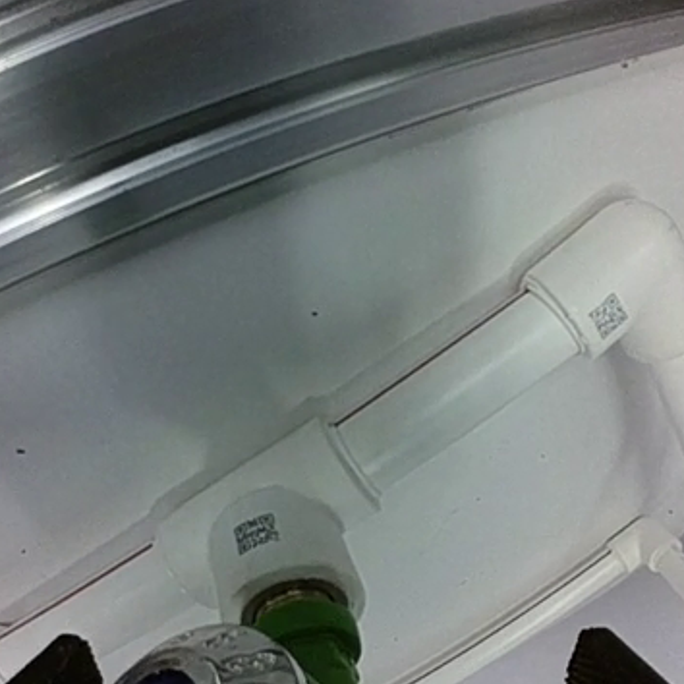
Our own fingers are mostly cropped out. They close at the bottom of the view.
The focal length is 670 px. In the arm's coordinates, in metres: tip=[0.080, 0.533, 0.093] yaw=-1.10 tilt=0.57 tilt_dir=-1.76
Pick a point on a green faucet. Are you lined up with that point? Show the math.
Green faucet: at (321, 652)
Where the gripper would land: (165, 304)
Gap right in the picture ≈ 0.003 m
Gap up in the picture ≈ -0.053 m
Picture right, in the arm's axes = (cos(yaw), sin(yaw)) = (cos(-1.10), sin(-1.10)) = (0.454, -0.891)
Picture up, in the arm's axes = (-sin(yaw), cos(yaw)) = (0.891, 0.454)
Move = gap right · picture right + gap up · picture up = 0.003 · (0.454, -0.891) + (-0.053) · (0.891, 0.454) = (-0.046, -0.027) m
Target = tip + move = (0.080, 0.533) + (-0.046, -0.027) = (0.034, 0.506) m
Length of the move = √((-0.046)² + (-0.027)²) = 0.053 m
Lined up (within 0.02 m)? 0.053 ≥ 0.02, so no
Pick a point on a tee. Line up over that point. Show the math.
Tee: at (254, 536)
Where the gripper would land: (165, 304)
Gap right in the picture ≈ 0.002 m
Gap up in the picture ≈ -0.055 m
Picture right, in the arm's axes = (cos(yaw), sin(yaw)) = (cos(-1.10), sin(-1.10)) = (0.454, -0.891)
Picture up, in the arm's axes = (-sin(yaw), cos(yaw)) = (0.891, 0.454)
Move = gap right · picture right + gap up · picture up = 0.002 · (0.454, -0.891) + (-0.055) · (0.891, 0.454) = (-0.048, -0.027) m
Target = tip + move = (0.080, 0.533) + (-0.048, -0.027) = (0.032, 0.506) m
Length of the move = √((-0.048)² + (-0.027)²) = 0.055 m
Lined up already (within 0.02 m)? 0.055 ≥ 0.02, so no
